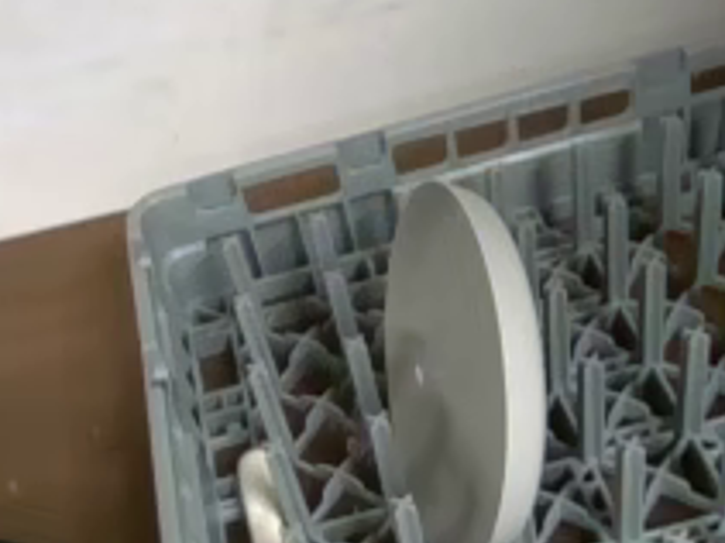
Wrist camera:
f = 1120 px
How far is the surface at 582,97 from me, looking through this camera, in millimeters?
728 millimeters
Which is at a greater distance from the camera, the surface at 187,407 or the surface at 441,280?
the surface at 187,407
What's the as-the-crow-flies distance from the surface at 187,407 to the surface at 441,280, in millimeters?
177 millimeters
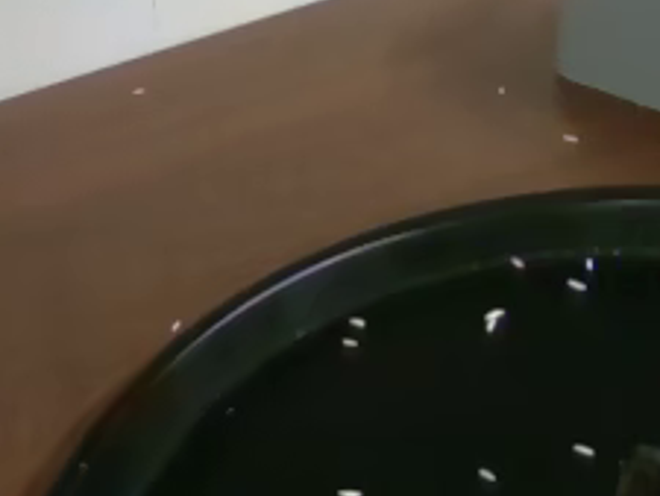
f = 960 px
How far is the surface at 256,245 from me, looking through this camera, in millimeters?
435 millimeters
Which is at a greater distance from the camera, the surface at 403,456 or the surface at 538,277?
the surface at 538,277
What's the as-the-crow-flies distance from the surface at 403,456 to the surface at 256,245, in millimeters?
144 millimeters
